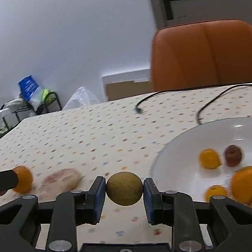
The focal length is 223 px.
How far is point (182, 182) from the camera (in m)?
0.241
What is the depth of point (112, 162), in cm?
33.0
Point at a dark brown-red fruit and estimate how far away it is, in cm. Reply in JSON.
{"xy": [233, 155], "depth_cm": 24.1}
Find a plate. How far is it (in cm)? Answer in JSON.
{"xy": [190, 140], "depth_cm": 27.7}
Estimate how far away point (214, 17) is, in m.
1.373
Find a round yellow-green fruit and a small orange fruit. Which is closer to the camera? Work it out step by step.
Round yellow-green fruit: pixel (124, 188), depth ≈ 12.8 cm
Small orange fruit: pixel (209, 158), depth ≈ 25.0 cm
Comparison: 12.8 < 25.0
Closer: round yellow-green fruit
